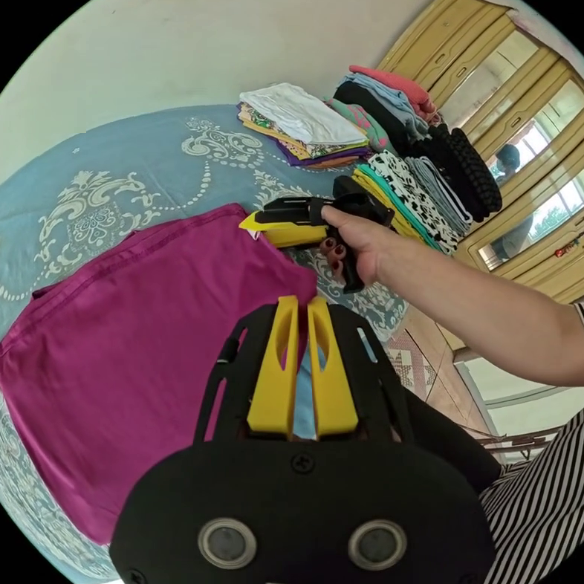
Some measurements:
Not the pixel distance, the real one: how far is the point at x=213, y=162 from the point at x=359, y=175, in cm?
roughly 52.5 centimeters
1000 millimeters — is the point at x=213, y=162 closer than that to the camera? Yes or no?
yes
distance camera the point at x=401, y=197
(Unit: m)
roughly 0.653 meters
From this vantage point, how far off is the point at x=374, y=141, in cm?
roughly 88.4 centimeters
